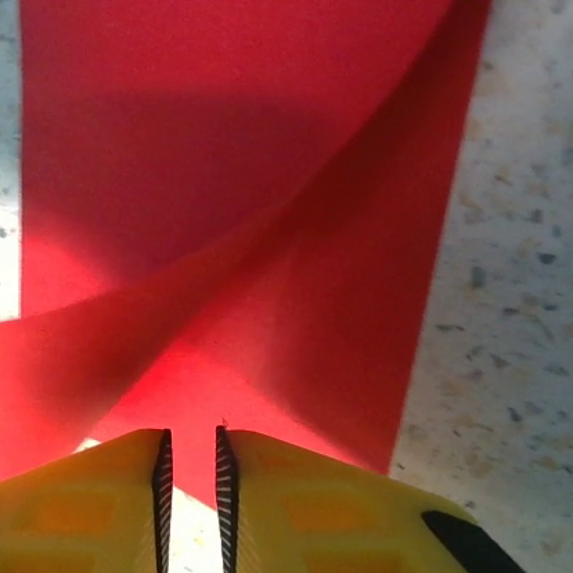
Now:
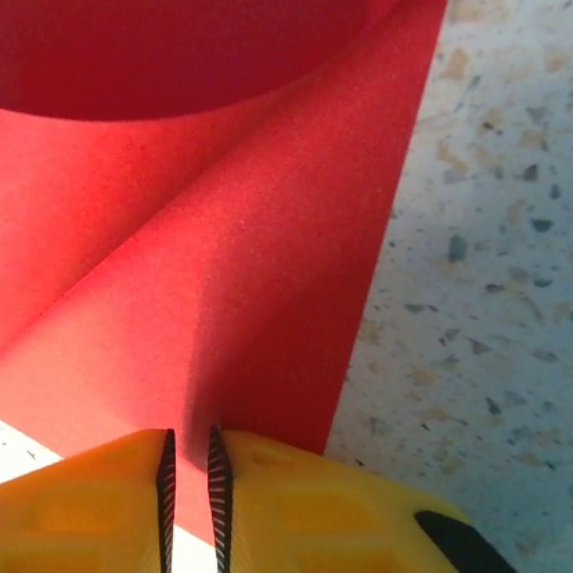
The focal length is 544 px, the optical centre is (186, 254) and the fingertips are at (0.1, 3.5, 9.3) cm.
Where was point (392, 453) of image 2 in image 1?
[429, 457]
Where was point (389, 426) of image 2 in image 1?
[425, 433]
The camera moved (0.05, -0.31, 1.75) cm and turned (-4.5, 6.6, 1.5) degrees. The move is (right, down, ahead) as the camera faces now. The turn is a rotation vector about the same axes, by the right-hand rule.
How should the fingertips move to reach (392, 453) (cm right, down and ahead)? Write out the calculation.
Match in image 1: (429, 457)
Lens distortion: small
With the camera's turn undone = (429, 457) rotated by (4.5, -6.6, -1.5) degrees = (357, 397)
Disparity in y = 397 − 453 = -56 px
Pixels from centre = 397 − 254 = 143 px
Depth = (focal length × move down − pixels from centre × move ahead) / disparity = (544 × (-0.31) − 143 × 1.75) / (-56) = (-168.64 − 250.25) / (-56) = -418.89 / (-56) = 7.5 cm
Right of the camera = (x − centre x) × depth / focal length = (392 − 186) × 7.5 / 544 = 2.8 cm
Down from the camera = (y − centre y) × depth / focal length = (453 − 254) × 7.5 / 544 = 2.7 cm
From the fingertips = (right, down, depth) − fingertips = (2.8, 2.7, 7.5) − (0.1, 3.5, 9.3) = (2.7, -0.8, -1.8) cm
Between the fingers? maybe
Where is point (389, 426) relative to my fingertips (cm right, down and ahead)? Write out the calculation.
Match in image 1: (425, 433)
Lens distortion: small
With the camera's turn undone = (425, 433) rotated by (4.5, -6.6, -1.5) degrees = (353, 375)
Disparity in y = 375 − 426 = -51 px
Pixels from centre = 375 − 254 = 121 px
Depth = (focal length × move down − pixels from centre × move ahead) / disparity = (544 × (-0.31) − 121 × 1.75) / (-51) = (-168.64 − 211.75) / (-51) = -380.39 / (-51) = 7.5 cm
Right of the camera = (x − centre x) × depth / focal length = (389 − 186) × 7.5 / 544 = 2.8 cm
Down from the camera = (y − centre y) × depth / focal length = (426 − 254) × 7.5 / 544 = 2.4 cm
From the fingertips = (right, down, depth) − fingertips = (2.8, 2.4, 7.5) − (0.1, 3.5, 9.3) = (2.7, -1.1, -1.8) cm
Between the fingers? maybe
